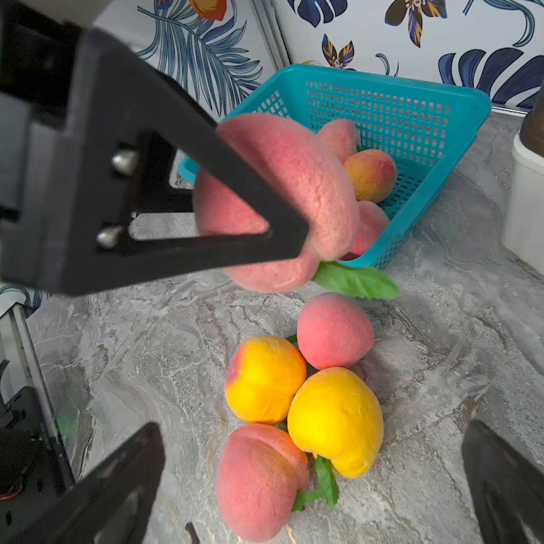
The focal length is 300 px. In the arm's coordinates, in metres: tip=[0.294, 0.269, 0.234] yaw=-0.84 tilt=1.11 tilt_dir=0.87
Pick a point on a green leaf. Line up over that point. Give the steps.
Green leaf: pixel (322, 463)
Going straight down, the gripper lands at: (383, 483)
Error right in the picture ≈ -0.042 m
Error up in the picture ≈ 0.010 m
Picture right, in the arm's axes = (cos(yaw), sin(yaw)) = (cos(-0.84), sin(-0.84)) = (0.667, -0.745)
Picture up, in the arm's axes = (-sin(yaw), cos(yaw)) = (0.745, 0.667)
Move = error right * picture right + error up * picture up = -0.042 * (0.667, -0.745) + 0.010 * (0.745, 0.667) = (-0.021, 0.038) m
New position = tip + move = (0.294, 0.269) + (-0.021, 0.038) = (0.273, 0.307) m
Length of the move = sqrt((-0.021)^2 + 0.038^2) = 0.043 m
Lined up before moving (within 0.02 m)? 0.043 >= 0.02, so no
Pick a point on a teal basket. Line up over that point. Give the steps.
Teal basket: pixel (415, 119)
Going straight down, the gripper lands at: (383, 483)
Error right in the picture ≈ 0.093 m
Error up in the picture ≈ 0.370 m
Picture right, in the arm's axes = (cos(yaw), sin(yaw)) = (cos(-0.84), sin(-0.84)) = (0.667, -0.745)
Picture up, in the arm's axes = (-sin(yaw), cos(yaw)) = (0.745, 0.667)
Move = error right * picture right + error up * picture up = 0.093 * (0.667, -0.745) + 0.370 * (0.745, 0.667) = (0.338, 0.178) m
New position = tip + move = (0.294, 0.269) + (0.338, 0.178) = (0.632, 0.447) m
Length of the move = sqrt(0.338^2 + 0.178^2) = 0.382 m
Lined up before moving (within 0.02 m)? 0.382 >= 0.02, so no
